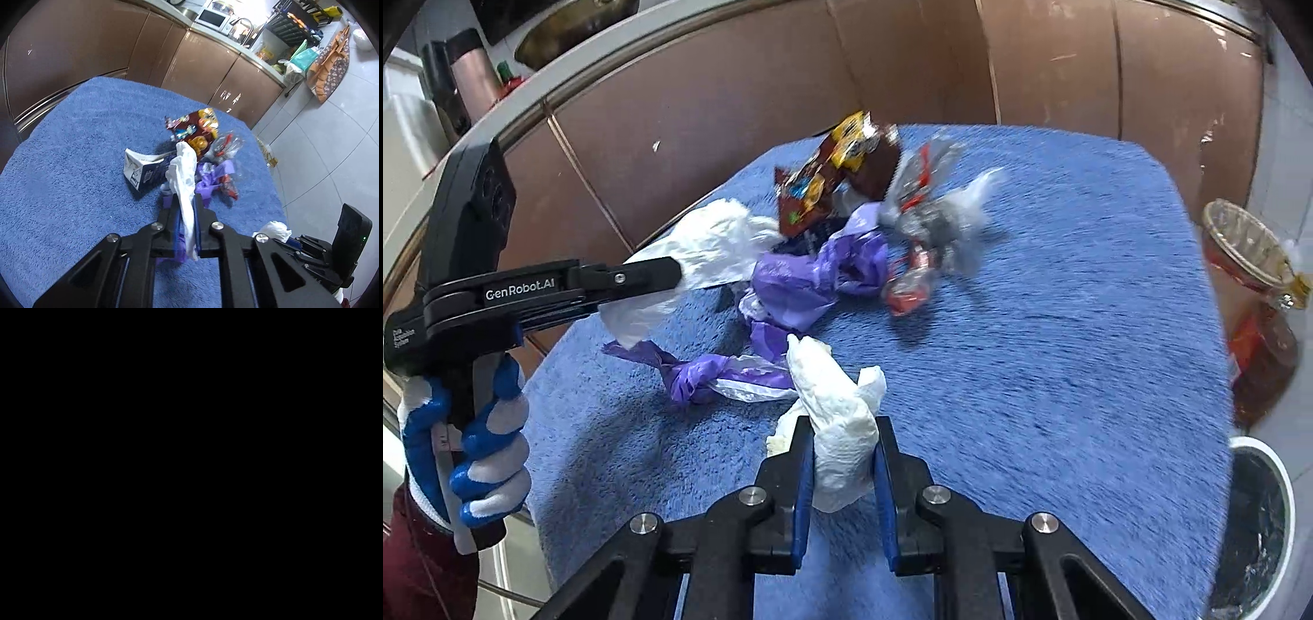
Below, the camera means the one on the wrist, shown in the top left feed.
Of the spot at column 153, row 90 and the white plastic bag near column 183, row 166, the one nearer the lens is the white plastic bag near column 183, row 166.
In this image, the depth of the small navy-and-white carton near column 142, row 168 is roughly 16 cm.
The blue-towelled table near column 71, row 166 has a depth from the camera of 16 cm.
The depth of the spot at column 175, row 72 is 105 cm.
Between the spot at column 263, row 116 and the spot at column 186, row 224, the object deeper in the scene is the spot at column 263, row 116.
